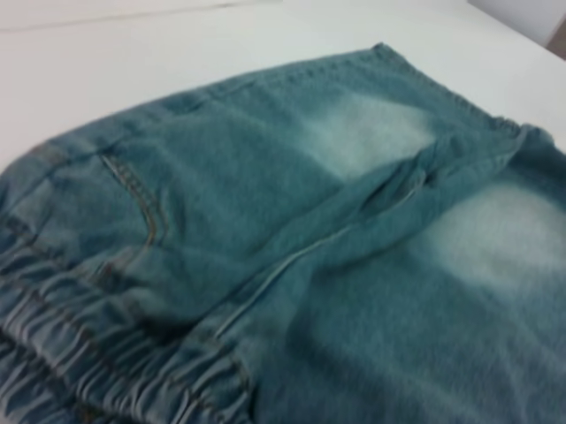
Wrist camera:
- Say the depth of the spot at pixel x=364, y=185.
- roughly 35 centimetres
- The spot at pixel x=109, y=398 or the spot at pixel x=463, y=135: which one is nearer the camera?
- the spot at pixel x=109, y=398
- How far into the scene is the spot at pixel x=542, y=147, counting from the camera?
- roughly 47 centimetres
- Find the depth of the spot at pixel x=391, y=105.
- roughly 49 centimetres
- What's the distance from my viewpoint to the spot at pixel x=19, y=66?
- roughly 37 centimetres
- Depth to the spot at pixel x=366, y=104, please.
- roughly 47 centimetres
